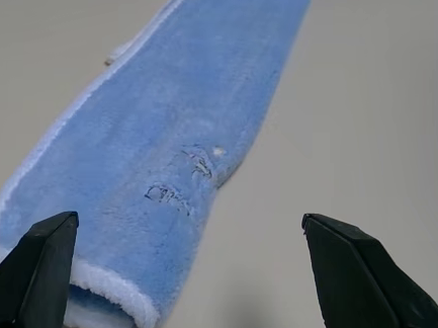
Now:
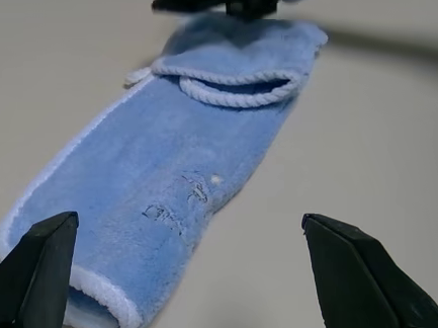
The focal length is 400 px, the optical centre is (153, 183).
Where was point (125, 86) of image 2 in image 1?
[106, 63]
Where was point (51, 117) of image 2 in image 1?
[28, 102]
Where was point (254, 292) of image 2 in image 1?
[271, 271]
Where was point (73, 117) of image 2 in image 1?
[52, 100]
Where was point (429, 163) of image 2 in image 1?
out of view
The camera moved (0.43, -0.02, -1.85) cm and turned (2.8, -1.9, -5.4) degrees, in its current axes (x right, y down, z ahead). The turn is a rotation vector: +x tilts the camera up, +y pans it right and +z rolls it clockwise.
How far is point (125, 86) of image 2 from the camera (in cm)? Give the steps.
Match in image 1: (106, 63)
Lens distortion: small
Without the rotation = (106, 63) rotated by (-2.8, 1.9, 5.4) degrees = (130, 81)
Disparity in x = 130 - 125 = 5 px, too small to triangulate
Estimated depth ~ 29.5 cm
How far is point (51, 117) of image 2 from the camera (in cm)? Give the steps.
Match in image 1: (28, 102)
Lens distortion: small
Without the rotation = (28, 102) rotated by (-2.8, 1.9, 5.4) degrees = (51, 112)
Disparity in y = 112 - 117 = -5 px, too small to triangulate
Estimated depth ~ 27.1 cm
